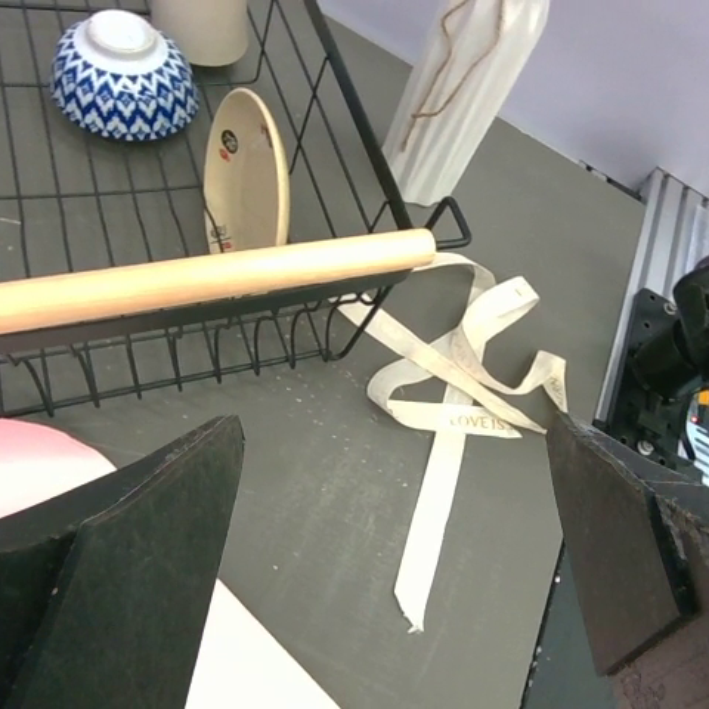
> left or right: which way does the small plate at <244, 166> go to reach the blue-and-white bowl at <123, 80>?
left
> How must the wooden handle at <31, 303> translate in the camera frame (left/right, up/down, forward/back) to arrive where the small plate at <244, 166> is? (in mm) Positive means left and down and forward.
[-24, -121, 215]
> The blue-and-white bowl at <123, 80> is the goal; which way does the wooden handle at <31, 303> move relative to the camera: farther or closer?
farther
